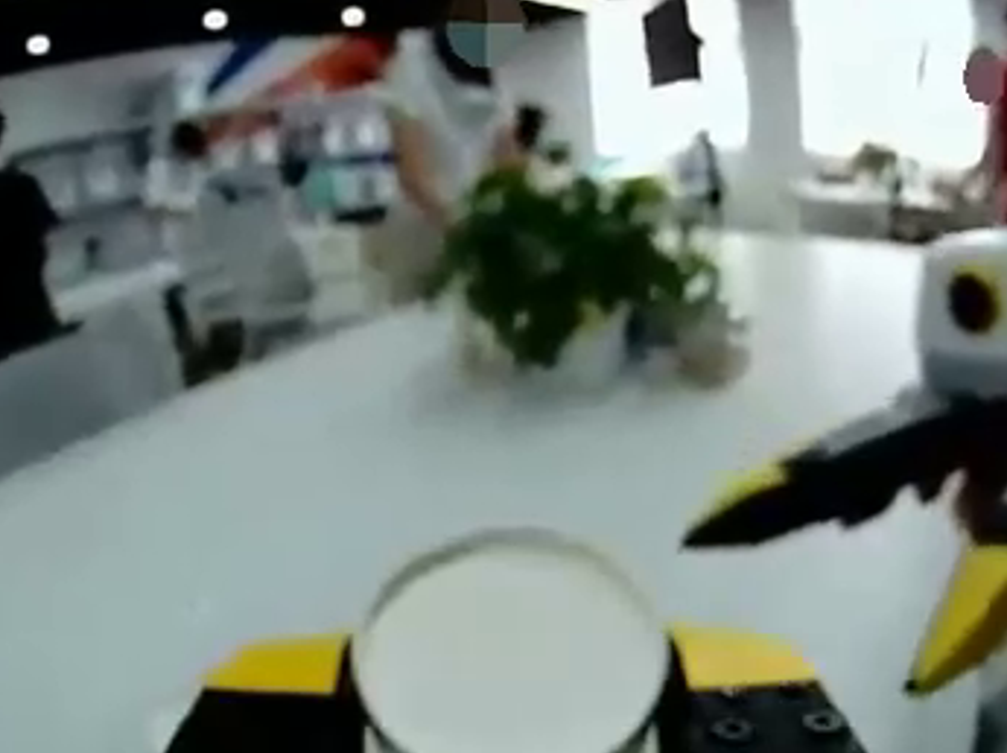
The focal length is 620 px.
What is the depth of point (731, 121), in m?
4.906
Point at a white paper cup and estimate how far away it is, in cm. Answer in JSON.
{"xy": [509, 658], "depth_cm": 9.0}
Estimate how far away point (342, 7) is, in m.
5.156
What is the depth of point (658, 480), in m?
0.647
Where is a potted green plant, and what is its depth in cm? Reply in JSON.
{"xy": [550, 258], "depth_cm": 74.1}
